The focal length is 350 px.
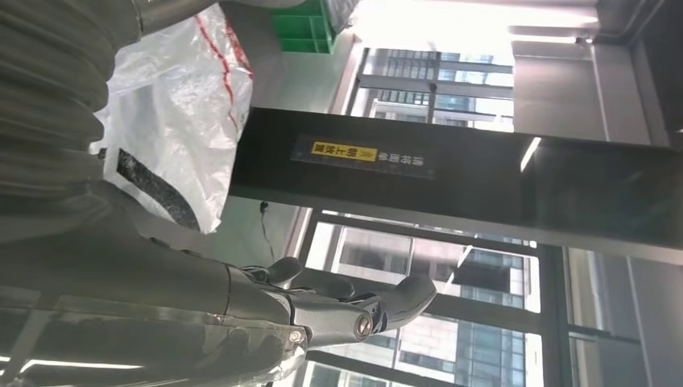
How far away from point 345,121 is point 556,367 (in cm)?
288.5

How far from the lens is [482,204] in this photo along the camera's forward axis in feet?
1.390

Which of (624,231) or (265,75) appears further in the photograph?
(265,75)

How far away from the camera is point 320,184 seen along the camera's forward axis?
0.464 m

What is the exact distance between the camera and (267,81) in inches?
23.69

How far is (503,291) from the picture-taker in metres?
3.137

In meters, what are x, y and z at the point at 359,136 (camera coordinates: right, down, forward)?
(0.027, -0.087, 0.494)

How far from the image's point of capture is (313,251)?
11.711 feet

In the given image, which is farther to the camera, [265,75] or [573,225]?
[265,75]

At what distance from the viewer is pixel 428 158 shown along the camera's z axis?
1.511ft

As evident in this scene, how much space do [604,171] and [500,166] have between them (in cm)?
12.0

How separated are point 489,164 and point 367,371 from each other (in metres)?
2.982

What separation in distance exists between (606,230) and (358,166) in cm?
29.8

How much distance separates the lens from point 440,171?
45.1cm

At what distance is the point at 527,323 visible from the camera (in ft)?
9.404

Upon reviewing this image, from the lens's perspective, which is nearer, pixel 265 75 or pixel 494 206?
pixel 494 206

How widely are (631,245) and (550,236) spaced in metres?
0.081

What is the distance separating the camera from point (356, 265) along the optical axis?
3.570 m

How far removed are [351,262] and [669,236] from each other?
3.296 m

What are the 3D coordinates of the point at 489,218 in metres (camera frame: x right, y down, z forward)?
(0.180, 0.026, 0.417)

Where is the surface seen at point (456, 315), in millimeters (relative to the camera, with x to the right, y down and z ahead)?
(1029, 1049, 3065)
